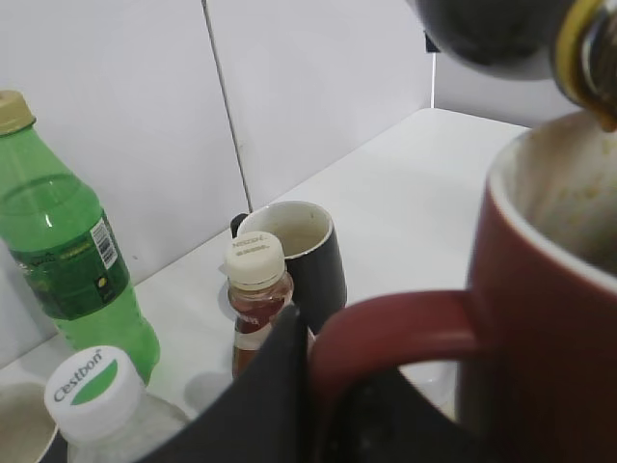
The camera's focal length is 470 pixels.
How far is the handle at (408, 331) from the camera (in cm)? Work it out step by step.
Physical span ~ 2.8 cm
Endpoints: (309, 366), (469, 310)
Span in the image = sqrt((469 - 309)**2 + (366 - 310)**2) = 170 px
Depth = focal length * physical span / span in the image = 470 * 2.8 / 170 = 7.7 cm
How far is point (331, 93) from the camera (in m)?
0.624
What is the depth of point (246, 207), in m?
0.575
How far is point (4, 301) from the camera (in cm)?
40.3
